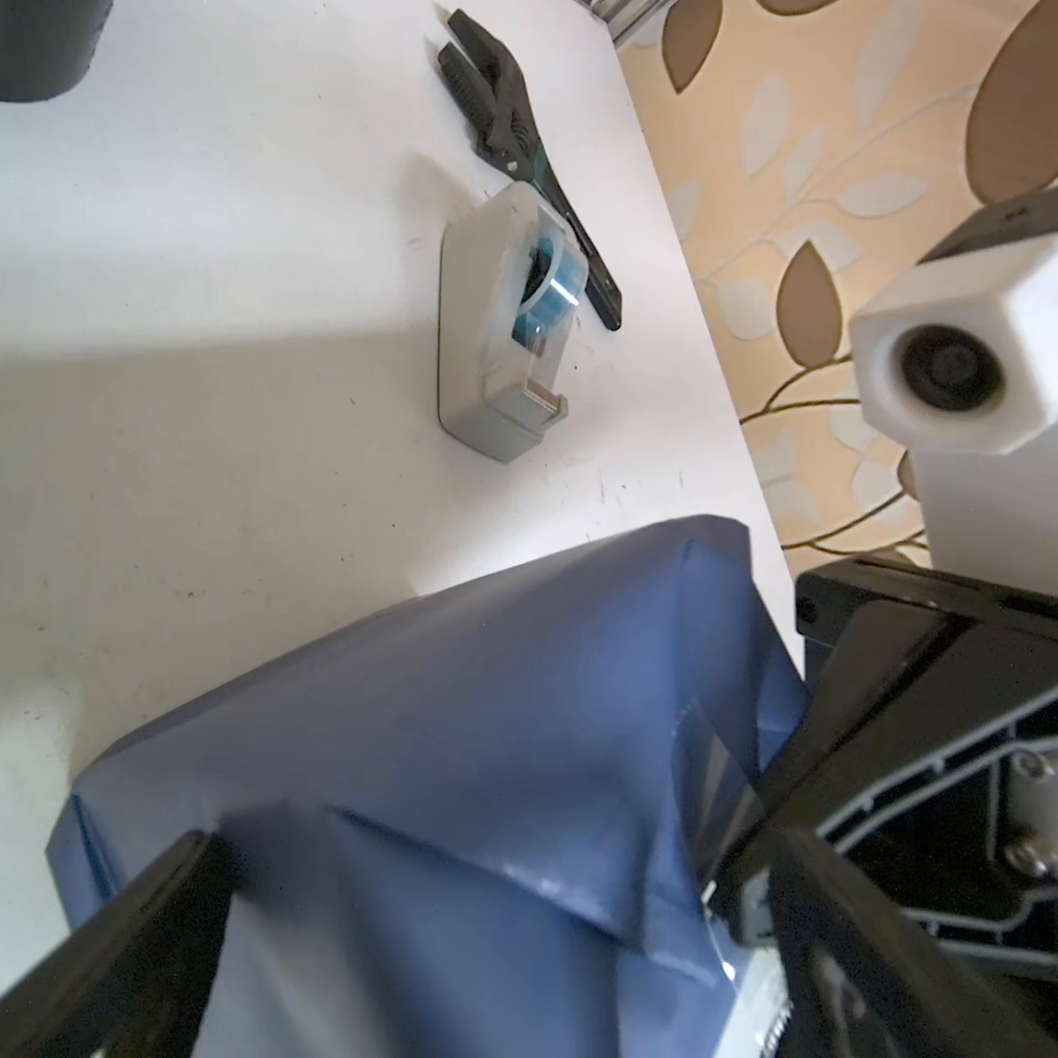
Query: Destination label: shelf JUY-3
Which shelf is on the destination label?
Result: JUY-3
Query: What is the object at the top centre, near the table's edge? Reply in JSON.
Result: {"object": "black spring clamp"}
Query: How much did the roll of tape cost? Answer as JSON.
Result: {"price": null, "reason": "can't tell from the photo"}
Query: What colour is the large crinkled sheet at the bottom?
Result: Blue
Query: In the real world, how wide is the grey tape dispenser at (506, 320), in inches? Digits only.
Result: 2.6
